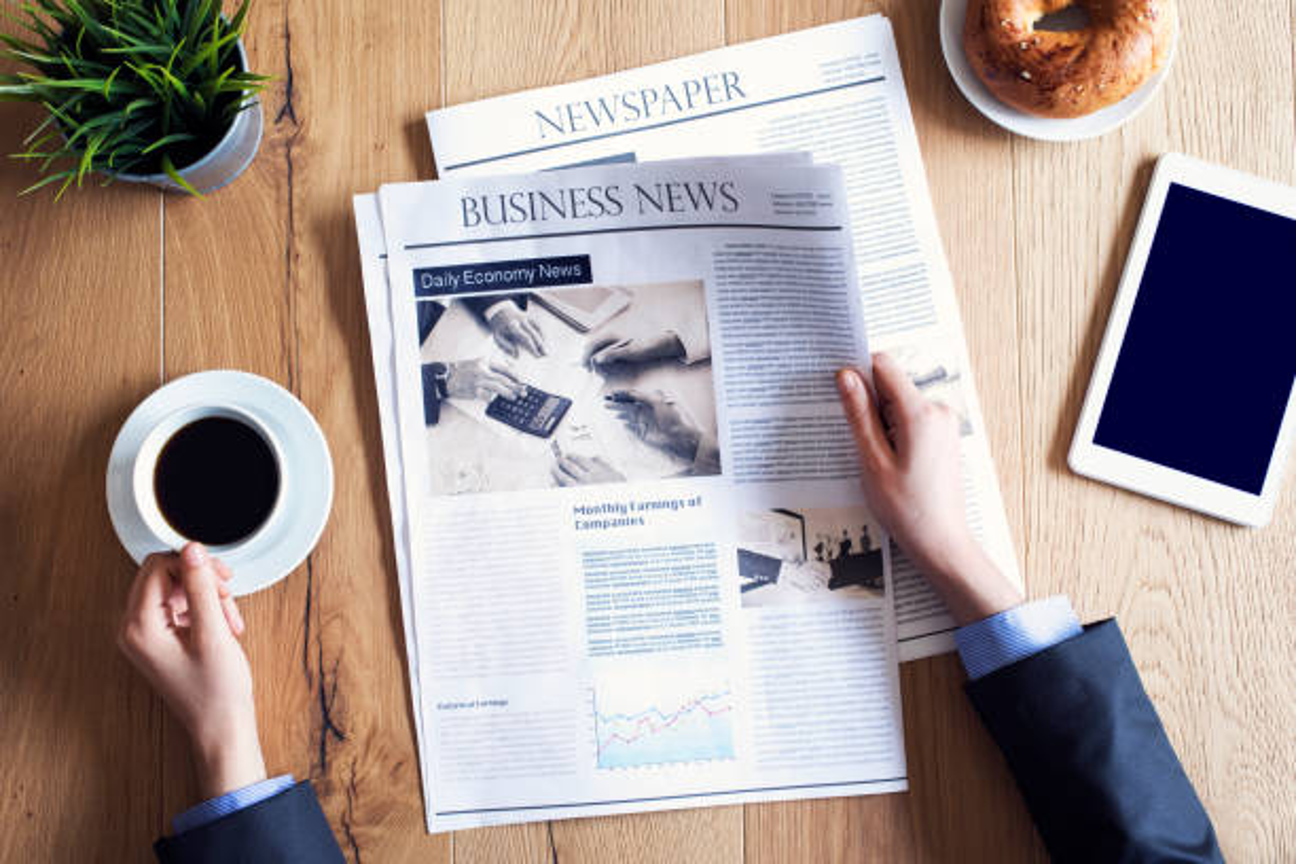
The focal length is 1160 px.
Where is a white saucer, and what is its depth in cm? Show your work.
Location: (295, 473)
Endpoints: (126, 422), (327, 515)
Size in pixels = sqrt((327 - 126)**2 + (515 - 422)**2) = 221 px
True size ~ 14.0 cm
Distance = focal length * true size / size in pixels = 1160 * 14.0 / 221 = 73.5 cm
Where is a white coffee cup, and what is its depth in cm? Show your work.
Location: (151, 466)
Endpoints: (132, 490), (280, 447)
Size in pixels = sqrt((280 - 132)**2 + (490 - 447)**2) = 154 px
True size ~ 9.4 cm
Distance = focal length * true size / size in pixels = 1160 * 9.4 / 154 = 70.8 cm
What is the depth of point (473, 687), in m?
0.76
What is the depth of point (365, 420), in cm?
76.8
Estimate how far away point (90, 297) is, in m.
0.78
